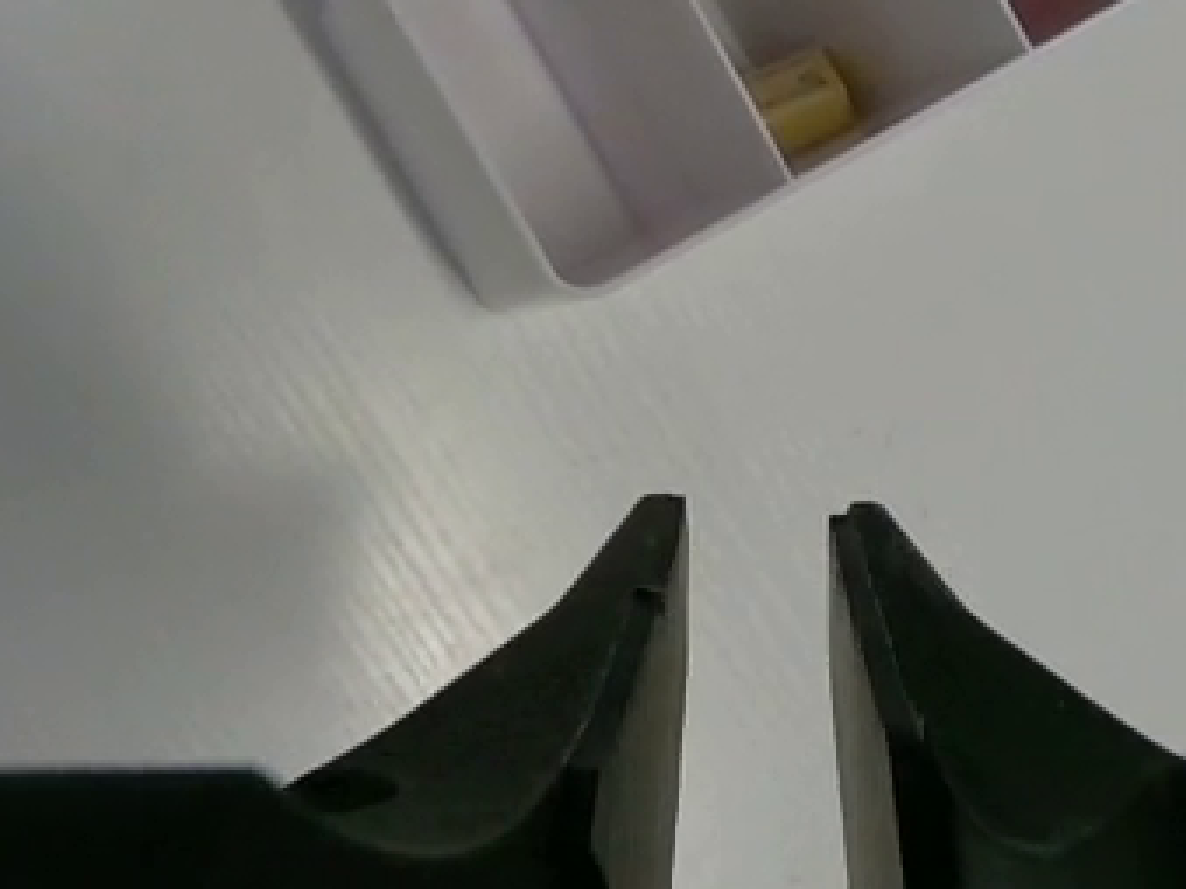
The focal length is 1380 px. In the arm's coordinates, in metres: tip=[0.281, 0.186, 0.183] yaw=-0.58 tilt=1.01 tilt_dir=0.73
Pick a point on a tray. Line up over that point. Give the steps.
Tray: at (425, 82)
Going straight down, the gripper lands at: (440, 493)
Gap right in the image ≈ -0.015 m
Gap up in the image ≈ 0.085 m
Image right, in the arm's axes = (cos(yaw), sin(yaw)) = (cos(-0.58), sin(-0.58)) = (0.836, -0.548)
Image up, in the arm's axes = (-sin(yaw), cos(yaw)) = (0.548, 0.836)
Move = gap right × image right + gap up × image up = -0.015 × (0.836, -0.548) + 0.085 × (0.548, 0.836) = (0.034, 0.079) m
Target = tip + move = (0.281, 0.186) + (0.034, 0.079) = (0.315, 0.265) m
Length of the move = √(0.034² + 0.079²) = 0.086 m
Lined up already (within 0.02 m)? 0.086 ≥ 0.02, so no
